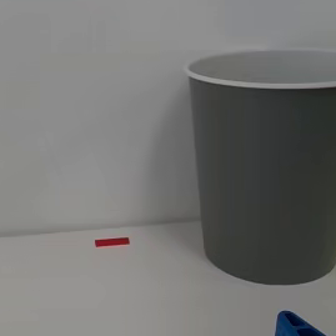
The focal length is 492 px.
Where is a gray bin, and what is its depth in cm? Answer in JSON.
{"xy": [280, 165], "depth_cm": 45.9}
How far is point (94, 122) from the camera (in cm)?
62.5
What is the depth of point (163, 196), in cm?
67.5
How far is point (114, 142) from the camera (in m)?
0.637
